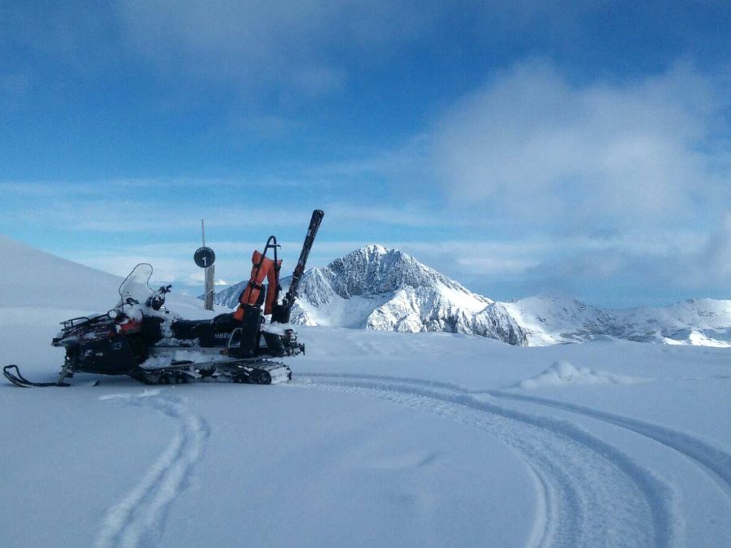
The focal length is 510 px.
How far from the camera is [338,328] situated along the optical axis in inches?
676

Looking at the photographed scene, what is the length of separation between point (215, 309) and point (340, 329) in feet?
17.4

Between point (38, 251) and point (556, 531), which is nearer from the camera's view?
point (556, 531)

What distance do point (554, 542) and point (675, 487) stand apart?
1585 millimetres

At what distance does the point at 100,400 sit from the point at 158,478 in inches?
168

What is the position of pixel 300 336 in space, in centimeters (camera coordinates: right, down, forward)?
(-192, 186, 1511)

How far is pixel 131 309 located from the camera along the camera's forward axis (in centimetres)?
972

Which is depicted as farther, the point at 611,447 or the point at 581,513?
the point at 611,447

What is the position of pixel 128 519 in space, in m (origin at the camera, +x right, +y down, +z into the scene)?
(-1.76, 1.83, 3.78)

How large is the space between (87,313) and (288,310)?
6.81m

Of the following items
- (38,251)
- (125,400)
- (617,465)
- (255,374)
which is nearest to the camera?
(617,465)

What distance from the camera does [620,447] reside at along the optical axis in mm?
5398

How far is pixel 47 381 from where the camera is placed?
949 cm

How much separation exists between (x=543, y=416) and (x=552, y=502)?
8.48 ft

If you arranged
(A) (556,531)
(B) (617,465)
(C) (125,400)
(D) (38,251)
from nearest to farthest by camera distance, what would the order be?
(A) (556,531)
(B) (617,465)
(C) (125,400)
(D) (38,251)

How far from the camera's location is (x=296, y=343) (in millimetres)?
10338

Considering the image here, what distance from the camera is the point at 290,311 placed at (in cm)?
1077

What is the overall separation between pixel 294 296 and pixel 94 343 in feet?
12.5

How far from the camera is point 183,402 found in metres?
8.04

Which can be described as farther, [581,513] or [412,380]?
[412,380]

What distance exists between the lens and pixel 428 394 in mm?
8410

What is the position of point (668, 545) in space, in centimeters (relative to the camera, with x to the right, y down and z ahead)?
(207, 187, 348)

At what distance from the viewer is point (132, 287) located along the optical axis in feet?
32.8
